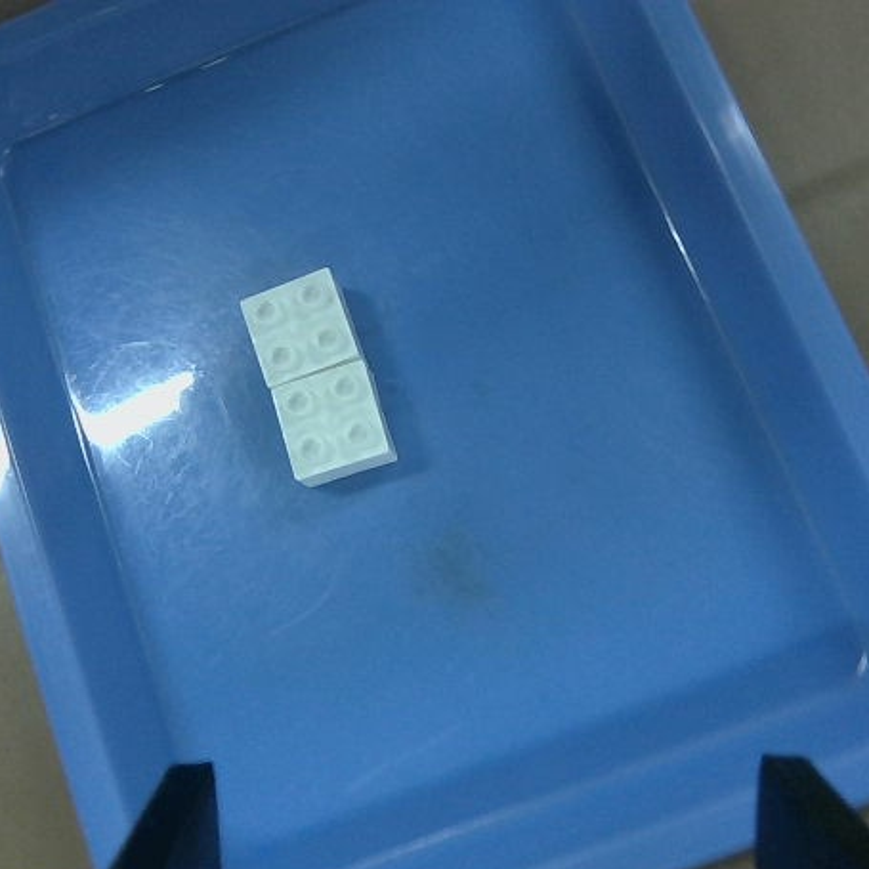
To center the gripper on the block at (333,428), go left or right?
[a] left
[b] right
a
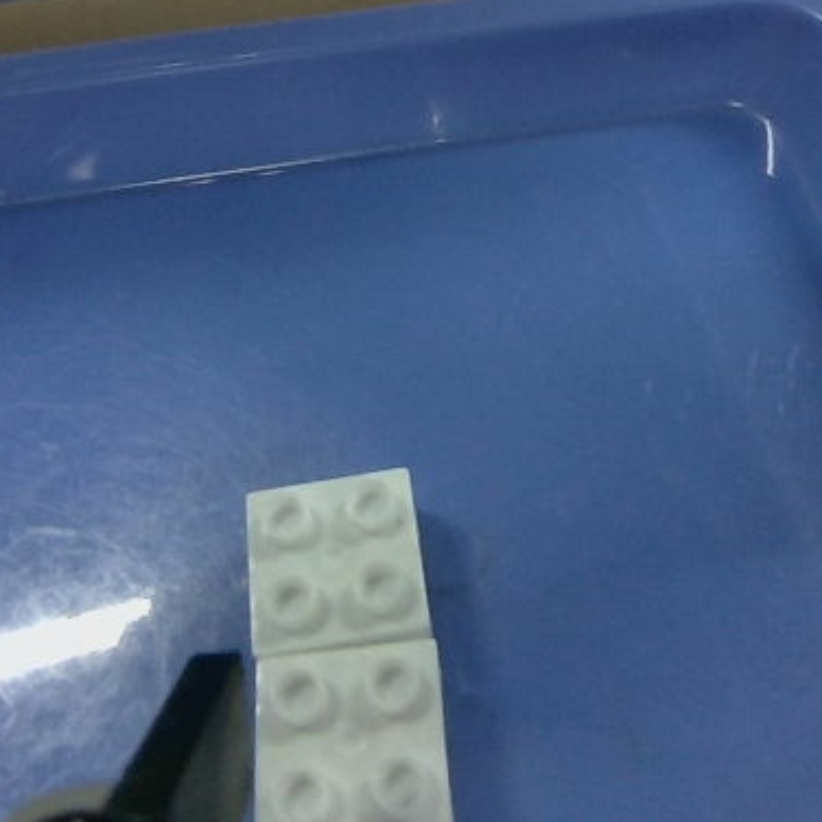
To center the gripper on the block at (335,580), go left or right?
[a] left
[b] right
a
